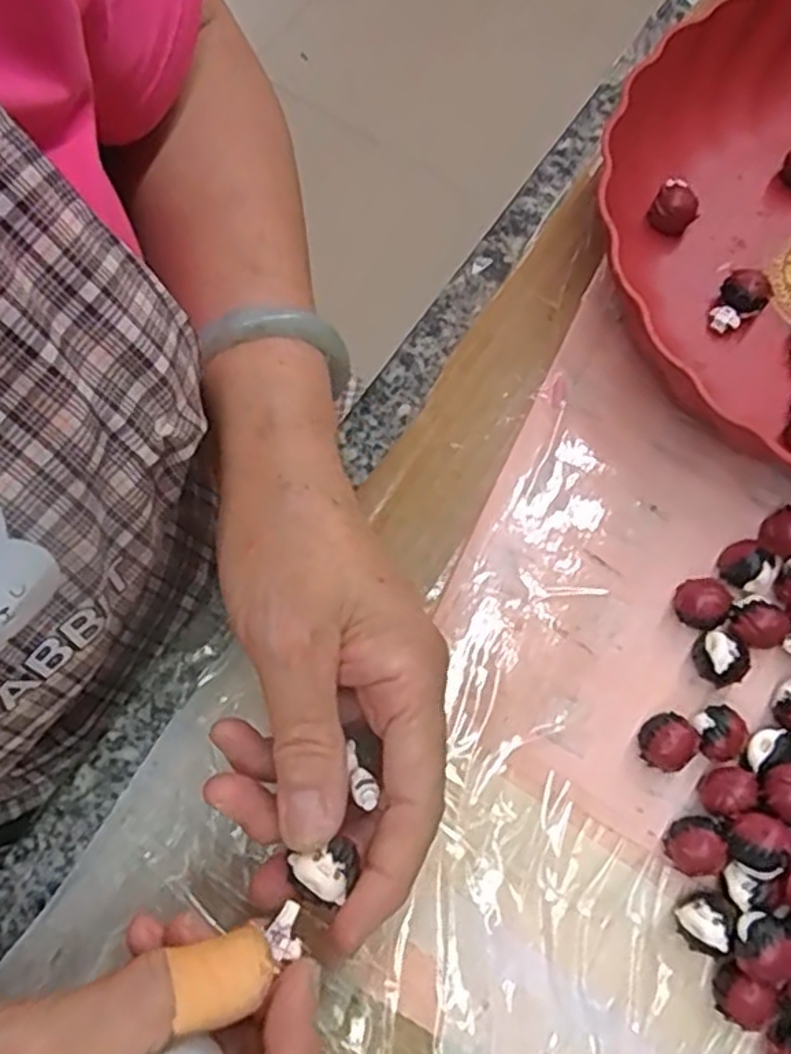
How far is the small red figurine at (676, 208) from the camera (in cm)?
34.5
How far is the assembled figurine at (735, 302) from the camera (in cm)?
34.4
